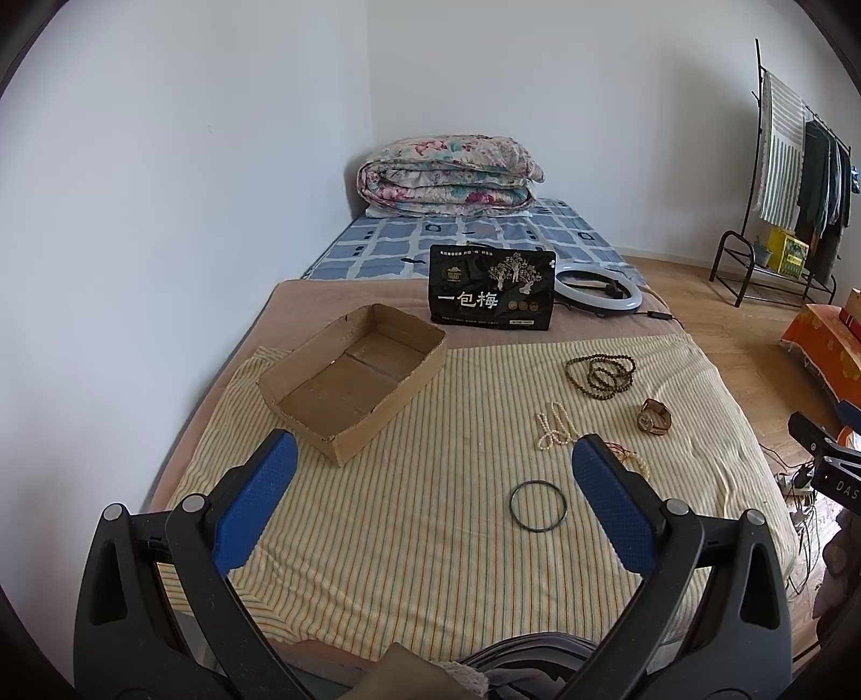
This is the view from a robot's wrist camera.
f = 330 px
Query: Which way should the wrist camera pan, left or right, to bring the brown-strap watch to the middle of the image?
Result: right
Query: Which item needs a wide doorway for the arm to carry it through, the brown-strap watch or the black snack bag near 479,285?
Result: the black snack bag
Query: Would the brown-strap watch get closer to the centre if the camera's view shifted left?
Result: no
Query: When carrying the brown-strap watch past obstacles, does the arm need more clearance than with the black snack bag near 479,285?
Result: no
